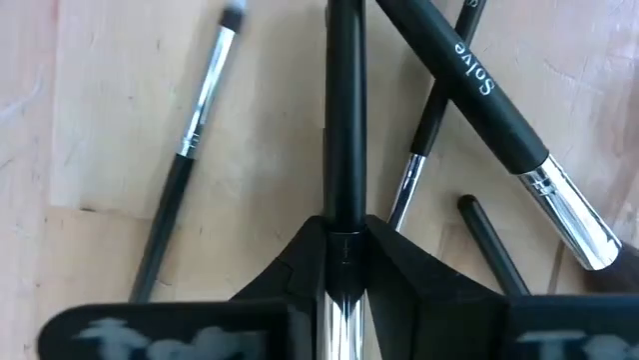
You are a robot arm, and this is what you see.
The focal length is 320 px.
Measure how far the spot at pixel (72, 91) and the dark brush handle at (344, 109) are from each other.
roughly 0.085 metres
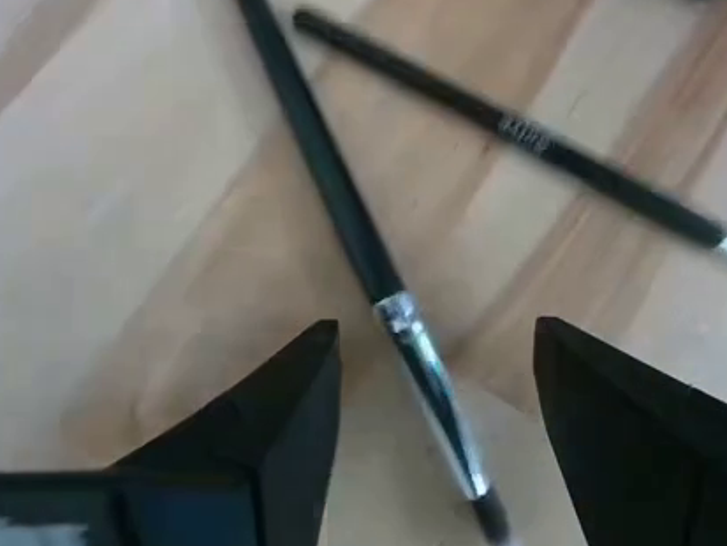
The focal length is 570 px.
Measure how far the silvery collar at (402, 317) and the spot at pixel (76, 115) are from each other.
roughly 0.078 metres
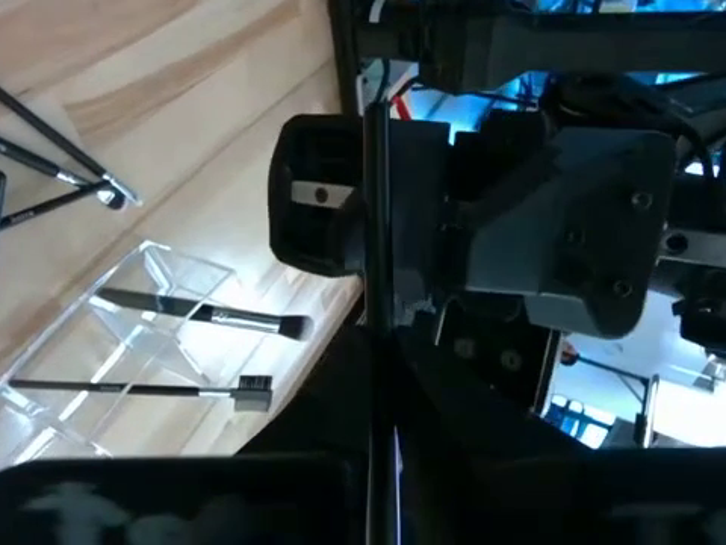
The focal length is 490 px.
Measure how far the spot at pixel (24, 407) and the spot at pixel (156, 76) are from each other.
roughly 0.219 metres
